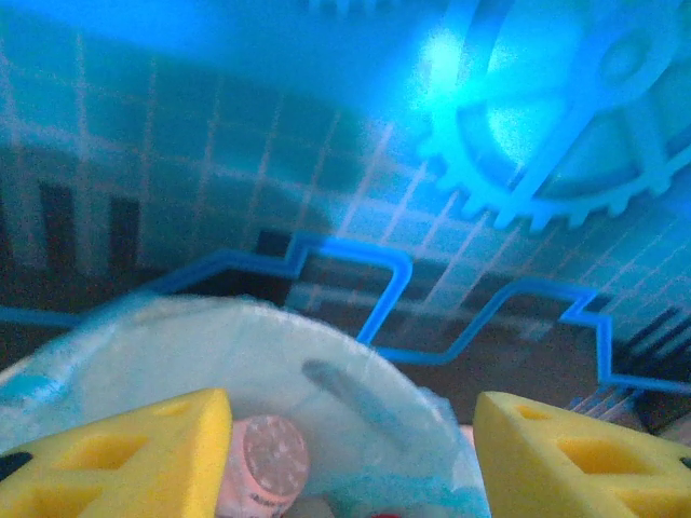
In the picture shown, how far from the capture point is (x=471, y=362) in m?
0.508

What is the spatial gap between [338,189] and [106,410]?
20.3 cm

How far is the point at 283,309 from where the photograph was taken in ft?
1.299

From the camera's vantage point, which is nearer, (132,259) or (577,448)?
(577,448)

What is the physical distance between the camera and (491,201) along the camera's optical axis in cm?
34.3

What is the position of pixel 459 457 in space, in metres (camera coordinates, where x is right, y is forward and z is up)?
(0.062, 0.228, -0.109)

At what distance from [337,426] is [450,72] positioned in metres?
0.247

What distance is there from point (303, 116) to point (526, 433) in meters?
0.243

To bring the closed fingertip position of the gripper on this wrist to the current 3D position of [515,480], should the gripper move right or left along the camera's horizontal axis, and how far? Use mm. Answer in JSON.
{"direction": "right", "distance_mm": 28}

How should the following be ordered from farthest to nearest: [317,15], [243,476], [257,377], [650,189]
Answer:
[650,189]
[257,377]
[243,476]
[317,15]

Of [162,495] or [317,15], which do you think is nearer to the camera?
[162,495]

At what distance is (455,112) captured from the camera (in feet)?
0.934

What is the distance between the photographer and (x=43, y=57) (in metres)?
0.228

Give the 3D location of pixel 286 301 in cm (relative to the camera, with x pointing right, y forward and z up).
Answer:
(-5.4, 39.0, -4.0)

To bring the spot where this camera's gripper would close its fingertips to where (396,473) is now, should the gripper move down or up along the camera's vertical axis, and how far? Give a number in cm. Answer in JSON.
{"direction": "down", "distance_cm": 9.3}

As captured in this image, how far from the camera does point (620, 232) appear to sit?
0.388 m

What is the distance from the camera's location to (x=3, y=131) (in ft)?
0.825

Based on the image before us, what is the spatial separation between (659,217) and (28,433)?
1.571 feet

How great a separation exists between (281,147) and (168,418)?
235mm

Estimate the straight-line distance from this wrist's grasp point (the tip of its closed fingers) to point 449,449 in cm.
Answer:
16.6

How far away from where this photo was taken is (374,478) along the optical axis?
10.21 inches

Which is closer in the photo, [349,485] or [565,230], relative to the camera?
[349,485]

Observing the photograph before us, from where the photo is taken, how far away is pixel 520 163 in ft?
1.052

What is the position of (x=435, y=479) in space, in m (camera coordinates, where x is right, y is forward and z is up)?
(0.049, 0.229, -0.121)

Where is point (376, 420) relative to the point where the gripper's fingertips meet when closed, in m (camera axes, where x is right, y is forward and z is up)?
(0.018, 0.176, -0.070)

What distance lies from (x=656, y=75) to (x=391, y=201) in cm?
20.0

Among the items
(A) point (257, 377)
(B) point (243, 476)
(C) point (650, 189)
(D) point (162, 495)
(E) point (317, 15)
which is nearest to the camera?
(D) point (162, 495)
